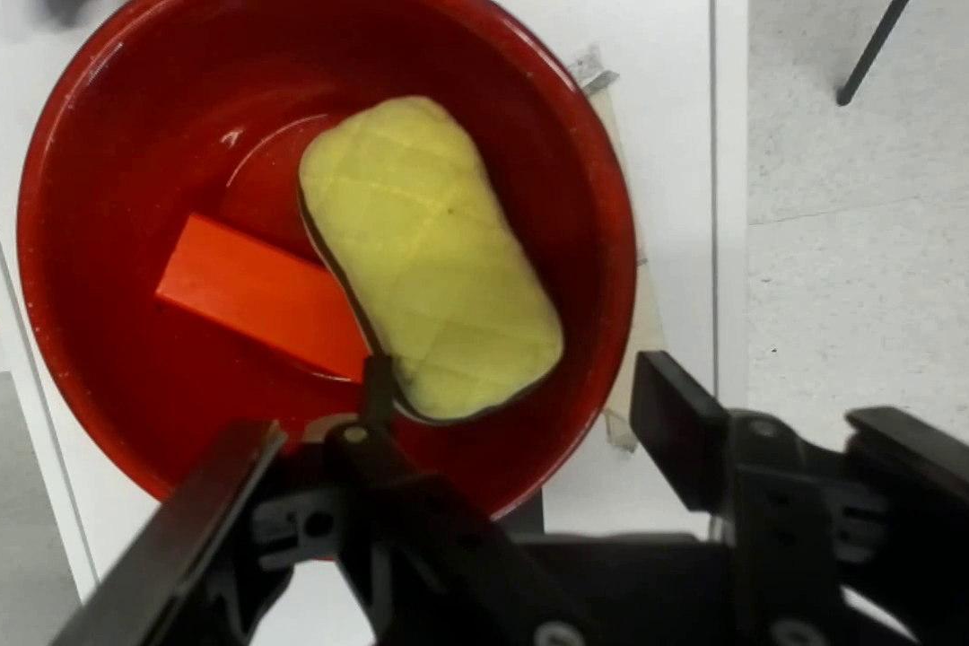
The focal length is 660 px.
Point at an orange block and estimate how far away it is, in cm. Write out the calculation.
Location: (235, 279)
Endpoints: (256, 339), (293, 255)
Apparent span = sqrt((293 - 256)**2 + (339 - 255)**2) = 92 px
Physical span ~ 2.8 cm
Depth = focal length * physical span / apparent span = 660 * 2.8 / 92 = 20.1 cm
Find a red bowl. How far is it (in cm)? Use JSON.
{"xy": [207, 83], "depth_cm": 18.6}
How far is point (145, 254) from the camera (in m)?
0.206
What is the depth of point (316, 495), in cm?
11.4
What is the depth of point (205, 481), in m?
0.107
